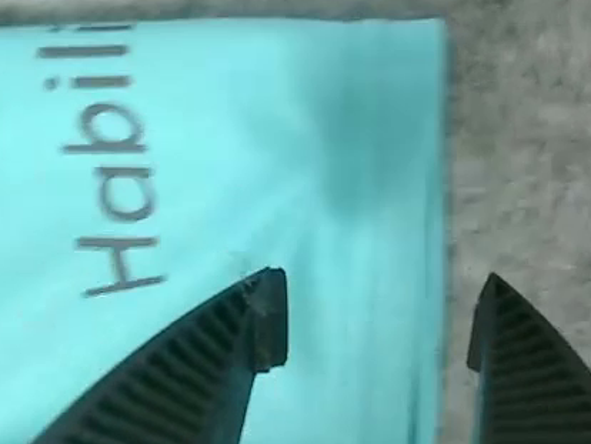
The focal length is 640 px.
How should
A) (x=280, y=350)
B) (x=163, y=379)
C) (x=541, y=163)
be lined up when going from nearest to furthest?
(x=163, y=379), (x=280, y=350), (x=541, y=163)

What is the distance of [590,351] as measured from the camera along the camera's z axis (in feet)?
0.534

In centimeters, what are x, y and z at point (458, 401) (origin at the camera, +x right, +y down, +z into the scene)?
(4.3, 4.7, 16.9)

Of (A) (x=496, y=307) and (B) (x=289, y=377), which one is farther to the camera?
(B) (x=289, y=377)

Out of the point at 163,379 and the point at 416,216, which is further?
the point at 416,216

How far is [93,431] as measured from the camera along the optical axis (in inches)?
3.49

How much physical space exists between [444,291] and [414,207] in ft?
0.086

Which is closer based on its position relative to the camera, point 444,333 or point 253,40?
point 253,40

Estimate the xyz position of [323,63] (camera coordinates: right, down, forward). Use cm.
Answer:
(0.6, -3.2, 12.9)

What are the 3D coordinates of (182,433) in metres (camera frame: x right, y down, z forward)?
(-0.015, 0.029, 0.091)

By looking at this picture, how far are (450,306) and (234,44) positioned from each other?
81 millimetres

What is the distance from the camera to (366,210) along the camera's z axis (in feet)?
0.462

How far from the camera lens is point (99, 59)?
130 mm

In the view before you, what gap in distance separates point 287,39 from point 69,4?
47 millimetres

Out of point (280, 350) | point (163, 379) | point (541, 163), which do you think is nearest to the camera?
point (163, 379)

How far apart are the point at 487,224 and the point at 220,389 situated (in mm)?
79

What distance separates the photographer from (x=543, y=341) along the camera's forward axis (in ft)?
0.345

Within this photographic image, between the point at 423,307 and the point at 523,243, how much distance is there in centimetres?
2.9

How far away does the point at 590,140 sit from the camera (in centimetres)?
14.2

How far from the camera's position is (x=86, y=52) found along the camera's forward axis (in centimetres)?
13.0

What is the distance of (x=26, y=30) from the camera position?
134 millimetres

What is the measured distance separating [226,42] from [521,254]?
85mm

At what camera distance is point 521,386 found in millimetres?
95
